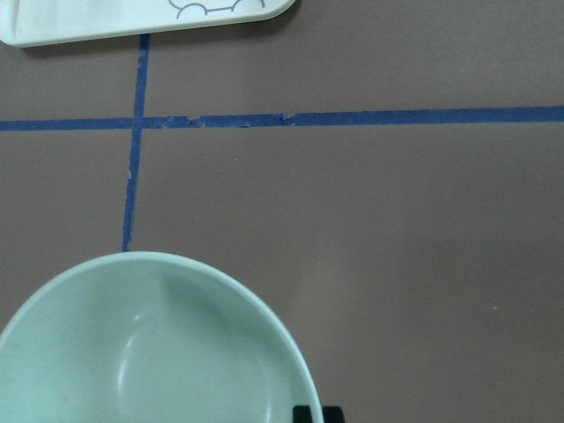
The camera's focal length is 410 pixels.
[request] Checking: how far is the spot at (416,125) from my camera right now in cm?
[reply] 28.0 centimeters.
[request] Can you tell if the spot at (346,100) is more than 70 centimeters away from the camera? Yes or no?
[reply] No.
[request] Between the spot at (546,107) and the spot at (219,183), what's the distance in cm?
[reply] 23.0 centimeters.
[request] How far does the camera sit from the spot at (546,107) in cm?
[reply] 25.7 centimeters.
